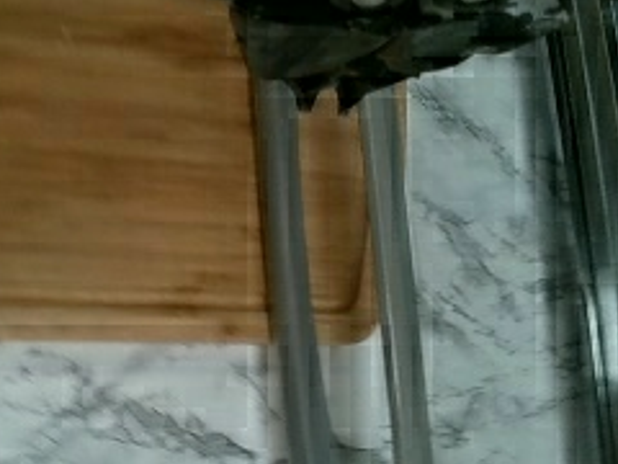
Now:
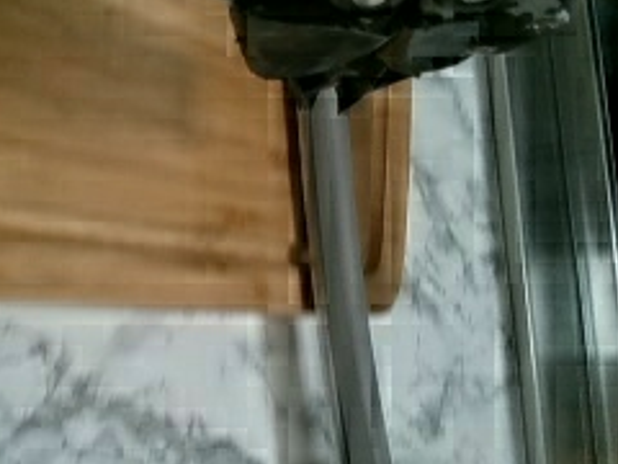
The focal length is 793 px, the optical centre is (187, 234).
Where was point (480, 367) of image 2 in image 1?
[519, 386]
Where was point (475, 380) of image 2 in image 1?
[511, 397]
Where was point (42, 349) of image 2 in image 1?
[74, 368]
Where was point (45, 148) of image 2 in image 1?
[56, 249]
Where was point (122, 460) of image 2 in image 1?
[131, 441]
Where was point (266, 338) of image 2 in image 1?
[263, 363]
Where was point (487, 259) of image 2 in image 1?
[536, 287]
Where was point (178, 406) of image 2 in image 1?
[179, 408]
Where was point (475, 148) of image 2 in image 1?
[517, 187]
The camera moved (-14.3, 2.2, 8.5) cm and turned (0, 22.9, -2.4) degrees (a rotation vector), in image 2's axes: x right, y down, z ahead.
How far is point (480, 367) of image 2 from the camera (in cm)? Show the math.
Same point in image 1: (519, 386)
Lens distortion: small
With the camera's turn undone = (519, 386) rotated by (0, -22.9, 2.4) degrees = (179, 381)
Parallax in x = 179 - 480 = -301 px
Pixels from centre = 179 - 187 = -8 px
Depth = (focal length * move right - pixels from centre * move ahead) / parallax = (793 * (-14.3) - (-8) * 8.5) / (-301) = (-11339.9 - (-68)) / (-301) = -11271.9 / (-301) = 37.4 cm
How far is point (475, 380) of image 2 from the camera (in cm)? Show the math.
Same point in image 1: (511, 397)
Lens distortion: small
With the camera's turn undone = (511, 397) rotated by (0, -22.9, 2.4) degrees = (171, 391)
Parallax in x = 171 - 475 = -304 px
Pixels from centre = 171 - 187 = -16 px
Depth = (focal length * move right - pixels from centre * move ahead) / parallax = (793 * (-14.3) - (-16) * 8.5) / (-304) = (-11339.9 - (-136)) / (-304) = -11203.9 / (-304) = 36.9 cm
